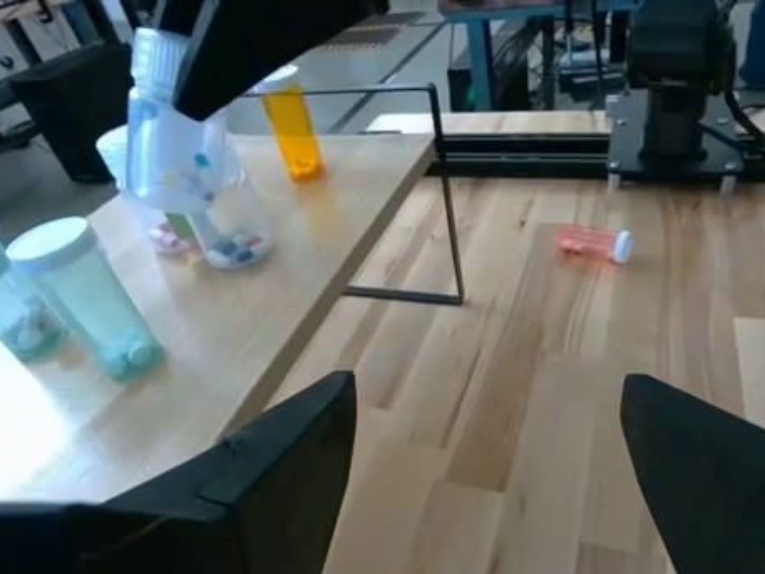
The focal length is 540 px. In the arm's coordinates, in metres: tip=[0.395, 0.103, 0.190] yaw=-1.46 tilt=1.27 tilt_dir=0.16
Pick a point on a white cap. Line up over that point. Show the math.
White cap: pixel (57, 241)
Spot straight below the gripper: below the image
Offset right in the image ≈ -0.147 m
Offset up in the image ≈ 0.086 m
Image right, in the arm's axes = (cos(yaw), sin(yaw)) = (cos(-1.46), sin(-1.46)) = (0.111, -0.994)
Image up, in the arm's axes = (-sin(yaw), cos(yaw)) = (0.994, 0.111)
Move = offset right × image right + offset up × image up = -0.147 × (0.111, -0.994) + 0.086 × (0.994, 0.111) = (0.069, 0.156) m
New position = tip + move = (0.395, 0.103) + (0.069, 0.156) = (0.464, 0.259) m
Distance to move = √(0.069² + 0.156²) = 0.171 m
Already lined up (within 0.02 m)? 0.171 ≥ 0.02, so no
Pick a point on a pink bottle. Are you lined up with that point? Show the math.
Pink bottle: pixel (601, 243)
Spot straight below the gripper: below the image
Offset right in the image ≈ 0.093 m
Offset up in the image ≈ 0.329 m
Image right, in the arm's axes = (cos(yaw), sin(yaw)) = (cos(-1.46), sin(-1.46)) = (0.111, -0.994)
Image up, in the arm's axes = (-sin(yaw), cos(yaw)) = (0.994, 0.111)
Move = offset right × image right + offset up × image up = 0.093 × (0.111, -0.994) + 0.329 × (0.994, 0.111) = (0.337, -0.056) m
New position = tip + move = (0.395, 0.103) + (0.337, -0.056) = (0.732, 0.047) m
Distance to move = √(0.337² + (-0.056)²) = 0.342 m
Lined up (within 0.02 m)? 0.342 ≥ 0.02, so no
